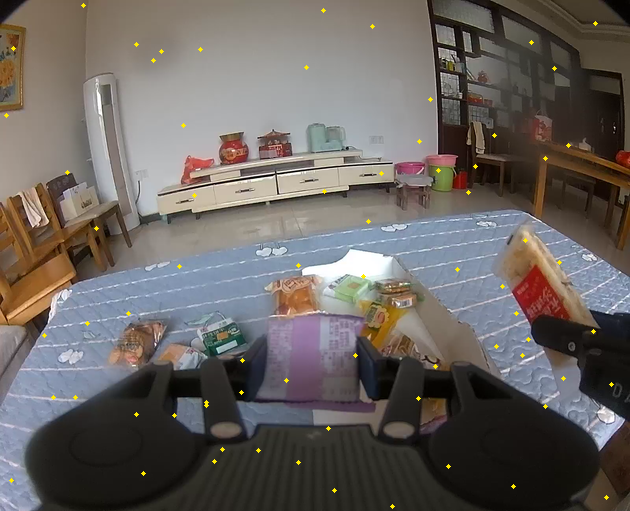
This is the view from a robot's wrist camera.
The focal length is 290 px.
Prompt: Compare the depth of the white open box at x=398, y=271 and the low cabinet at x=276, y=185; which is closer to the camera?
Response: I'd say the white open box.

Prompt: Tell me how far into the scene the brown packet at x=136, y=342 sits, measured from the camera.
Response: That's 0.34m.

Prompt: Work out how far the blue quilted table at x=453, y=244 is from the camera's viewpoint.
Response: Roughly 0.57m from the viewpoint.

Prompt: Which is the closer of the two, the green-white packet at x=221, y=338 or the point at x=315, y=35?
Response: It's the green-white packet at x=221, y=338.

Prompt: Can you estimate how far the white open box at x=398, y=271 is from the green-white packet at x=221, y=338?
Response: About 0.28m, straight-line.

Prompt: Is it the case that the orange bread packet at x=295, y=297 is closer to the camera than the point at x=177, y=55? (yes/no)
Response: yes

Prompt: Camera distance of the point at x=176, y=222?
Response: 2.44m from the camera.

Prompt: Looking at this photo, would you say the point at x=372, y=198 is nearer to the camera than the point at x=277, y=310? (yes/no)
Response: no

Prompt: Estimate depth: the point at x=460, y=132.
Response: 2.56m.

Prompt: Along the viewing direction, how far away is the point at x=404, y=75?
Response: I'd say 2.25m.

